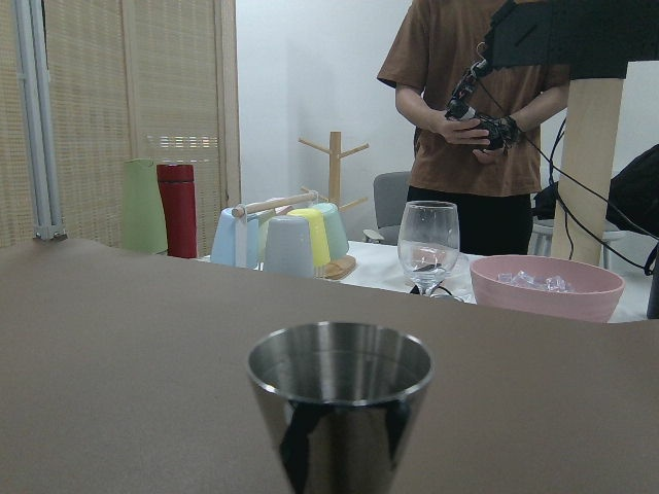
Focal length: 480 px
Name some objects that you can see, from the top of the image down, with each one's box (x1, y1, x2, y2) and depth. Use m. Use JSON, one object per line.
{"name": "wooden mug tree", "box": [299, 132, 369, 211], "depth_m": 1.035}
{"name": "green pitcher", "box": [122, 158, 168, 253], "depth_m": 0.768}
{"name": "red thermos", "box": [157, 165, 197, 258], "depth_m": 0.828}
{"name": "clear wine glass", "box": [397, 201, 459, 296], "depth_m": 0.573}
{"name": "light blue cup", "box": [311, 203, 349, 260], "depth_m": 0.805}
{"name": "light blue cup", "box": [210, 208, 259, 269], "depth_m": 0.719}
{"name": "yellow cup", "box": [287, 208, 331, 268], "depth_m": 0.754}
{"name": "gray plastic cup", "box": [263, 215, 314, 278], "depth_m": 0.672}
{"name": "pink bowl", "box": [471, 255, 625, 322], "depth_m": 0.574}
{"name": "stainless steel cup", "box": [248, 322, 433, 494], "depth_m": 0.109}

